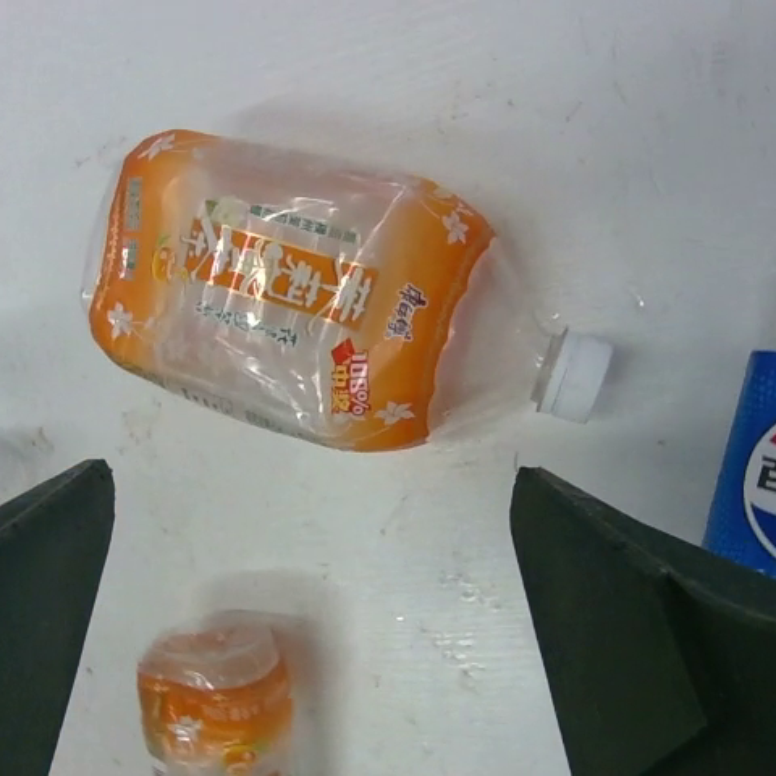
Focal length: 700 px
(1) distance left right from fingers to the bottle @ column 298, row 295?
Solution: 0.6 cm to the left
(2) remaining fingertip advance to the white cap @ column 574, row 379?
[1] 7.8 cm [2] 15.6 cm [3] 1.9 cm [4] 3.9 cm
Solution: 1
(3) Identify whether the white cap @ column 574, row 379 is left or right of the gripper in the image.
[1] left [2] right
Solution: 2
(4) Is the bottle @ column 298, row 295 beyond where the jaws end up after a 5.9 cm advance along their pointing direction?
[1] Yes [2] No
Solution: 1
